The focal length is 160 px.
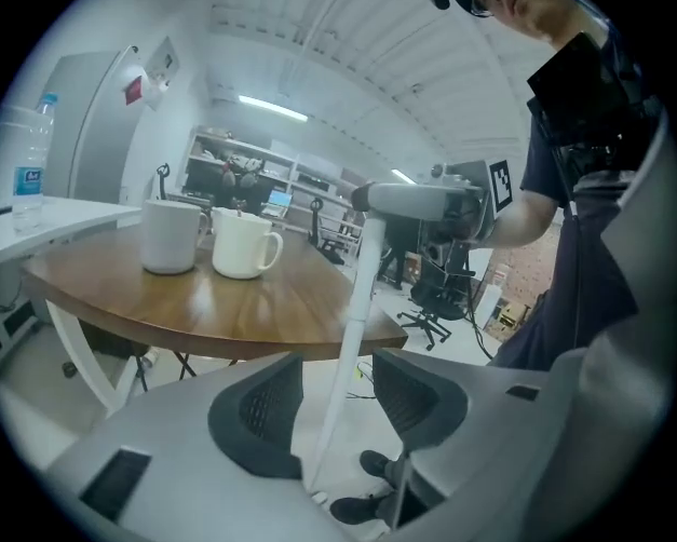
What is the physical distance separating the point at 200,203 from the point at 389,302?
329.0 cm

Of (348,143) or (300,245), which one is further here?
(348,143)

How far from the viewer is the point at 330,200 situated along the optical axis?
11.644 ft

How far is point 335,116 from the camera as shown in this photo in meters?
2.35

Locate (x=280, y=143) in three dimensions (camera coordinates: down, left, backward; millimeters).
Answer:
(-2986, 1353, -3069)

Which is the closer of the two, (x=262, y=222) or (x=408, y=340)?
(x=262, y=222)

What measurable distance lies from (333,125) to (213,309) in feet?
13.10

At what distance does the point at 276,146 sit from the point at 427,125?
3169 mm

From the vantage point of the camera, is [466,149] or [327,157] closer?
[466,149]

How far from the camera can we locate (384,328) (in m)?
0.23

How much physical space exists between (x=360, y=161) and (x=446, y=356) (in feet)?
14.94

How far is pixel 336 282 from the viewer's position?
0.36m

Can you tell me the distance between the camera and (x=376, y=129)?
245.9 cm

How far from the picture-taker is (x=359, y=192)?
150 mm

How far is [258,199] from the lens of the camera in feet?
4.57

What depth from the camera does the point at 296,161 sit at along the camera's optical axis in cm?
266.9

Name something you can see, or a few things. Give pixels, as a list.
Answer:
- handle (357, 301)

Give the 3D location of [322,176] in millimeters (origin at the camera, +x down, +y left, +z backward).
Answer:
(-2067, 349, -3240)
